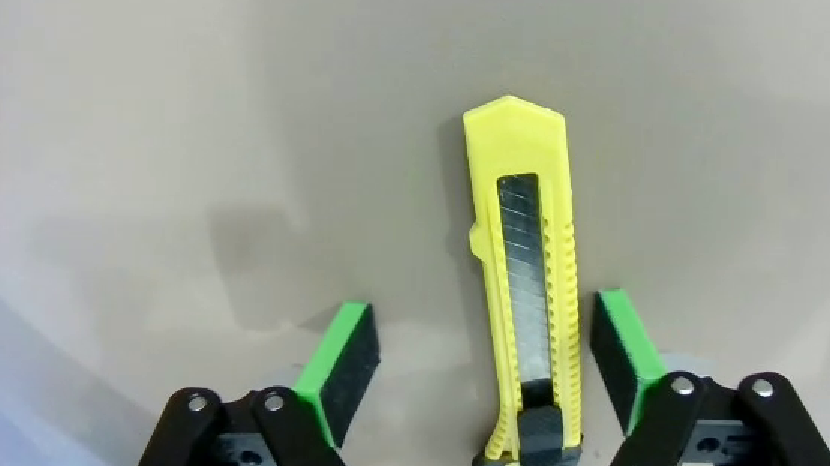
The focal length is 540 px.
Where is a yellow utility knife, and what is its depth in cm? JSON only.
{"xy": [522, 235], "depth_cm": 13.0}
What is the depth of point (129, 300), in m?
0.147
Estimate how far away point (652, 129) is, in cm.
12.9
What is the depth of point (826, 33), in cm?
12.0
